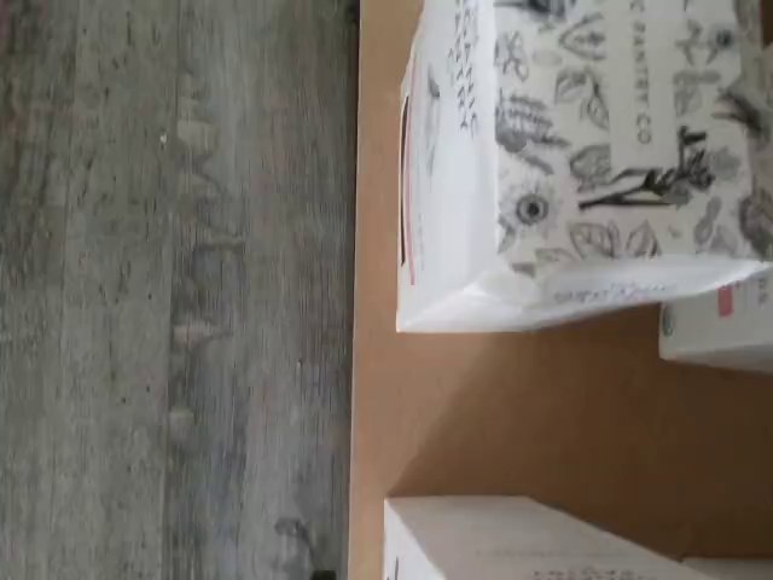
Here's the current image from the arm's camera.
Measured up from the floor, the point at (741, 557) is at 8.4 cm.
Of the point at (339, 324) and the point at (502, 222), the point at (339, 324) is lower.
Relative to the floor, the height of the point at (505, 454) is 7.5 cm.
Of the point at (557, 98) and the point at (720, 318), the point at (557, 98) is higher.
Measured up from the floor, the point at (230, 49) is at 0.0 cm.
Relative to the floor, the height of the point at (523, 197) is 25.5 cm.
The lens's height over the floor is 40.2 cm.
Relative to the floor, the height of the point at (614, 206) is 26.0 cm.
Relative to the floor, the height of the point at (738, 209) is 26.3 cm.
